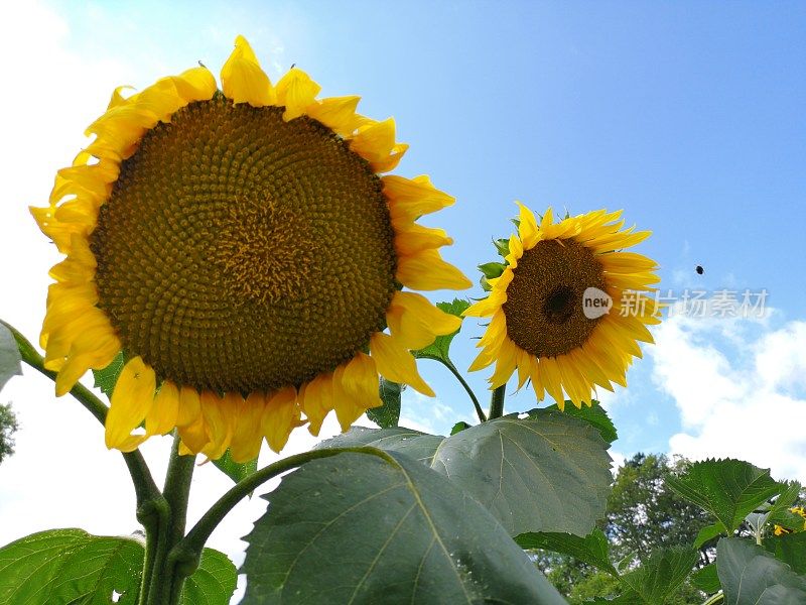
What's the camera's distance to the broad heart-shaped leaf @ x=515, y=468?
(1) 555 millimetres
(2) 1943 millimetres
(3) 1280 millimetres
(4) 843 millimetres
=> (4) 843 millimetres
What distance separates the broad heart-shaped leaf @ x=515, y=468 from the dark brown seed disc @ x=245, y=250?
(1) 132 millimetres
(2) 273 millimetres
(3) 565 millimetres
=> (2) 273 millimetres
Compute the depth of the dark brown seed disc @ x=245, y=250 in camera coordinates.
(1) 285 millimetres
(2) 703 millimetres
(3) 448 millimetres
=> (2) 703 millimetres
